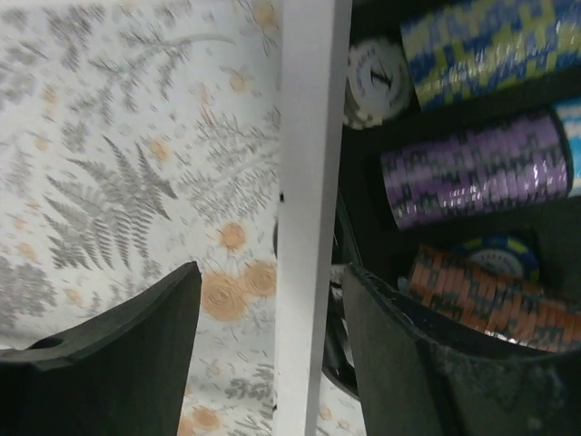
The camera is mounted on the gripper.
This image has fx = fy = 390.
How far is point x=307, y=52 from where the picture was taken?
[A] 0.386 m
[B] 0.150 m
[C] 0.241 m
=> [B] 0.150 m
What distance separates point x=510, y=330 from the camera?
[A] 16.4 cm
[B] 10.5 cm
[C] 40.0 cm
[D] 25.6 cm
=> [A] 16.4 cm
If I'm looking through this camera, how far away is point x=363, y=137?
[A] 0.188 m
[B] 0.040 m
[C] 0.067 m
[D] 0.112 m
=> [A] 0.188 m
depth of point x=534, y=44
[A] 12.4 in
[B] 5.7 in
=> [B] 5.7 in
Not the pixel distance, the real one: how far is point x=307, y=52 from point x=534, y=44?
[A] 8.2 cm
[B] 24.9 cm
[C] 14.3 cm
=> [A] 8.2 cm
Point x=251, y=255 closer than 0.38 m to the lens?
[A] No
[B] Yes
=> [B] Yes
